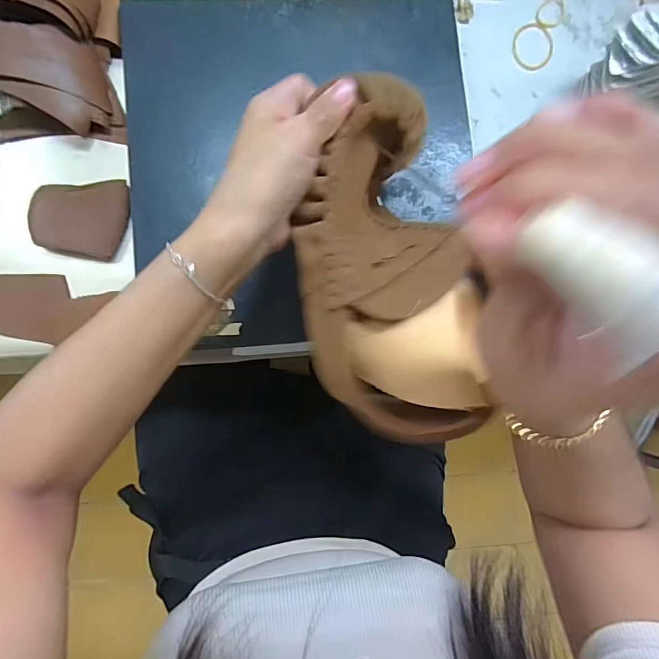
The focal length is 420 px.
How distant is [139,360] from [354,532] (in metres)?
0.267

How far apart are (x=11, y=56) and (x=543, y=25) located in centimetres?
48.6

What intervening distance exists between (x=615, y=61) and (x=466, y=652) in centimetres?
46.6

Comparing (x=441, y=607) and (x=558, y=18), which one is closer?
(x=441, y=607)

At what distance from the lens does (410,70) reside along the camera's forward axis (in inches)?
14.81

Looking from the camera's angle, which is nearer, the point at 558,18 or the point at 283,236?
the point at 283,236

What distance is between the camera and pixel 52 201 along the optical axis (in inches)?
14.17

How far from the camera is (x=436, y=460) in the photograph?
54.2 centimetres

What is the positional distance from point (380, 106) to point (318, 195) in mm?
69

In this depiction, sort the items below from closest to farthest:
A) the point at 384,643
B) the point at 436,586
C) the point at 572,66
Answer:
the point at 384,643, the point at 436,586, the point at 572,66

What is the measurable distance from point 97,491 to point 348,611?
495mm

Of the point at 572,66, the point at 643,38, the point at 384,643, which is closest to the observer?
the point at 384,643

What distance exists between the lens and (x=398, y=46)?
0.377 metres

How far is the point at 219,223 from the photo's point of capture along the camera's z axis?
22.1 cm

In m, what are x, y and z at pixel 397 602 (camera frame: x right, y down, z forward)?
(0.039, 0.162, 0.243)

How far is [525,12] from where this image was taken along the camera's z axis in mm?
424

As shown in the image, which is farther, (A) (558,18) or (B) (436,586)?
(A) (558,18)

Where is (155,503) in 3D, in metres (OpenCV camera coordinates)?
(-0.208, 0.208, 0.481)

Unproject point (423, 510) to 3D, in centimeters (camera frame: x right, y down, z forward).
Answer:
(11.1, 21.8, 49.8)

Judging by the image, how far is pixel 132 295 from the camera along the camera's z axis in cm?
22.7

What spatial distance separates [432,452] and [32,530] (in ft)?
1.433

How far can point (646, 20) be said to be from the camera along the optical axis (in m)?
0.360

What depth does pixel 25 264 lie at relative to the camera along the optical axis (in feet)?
1.188
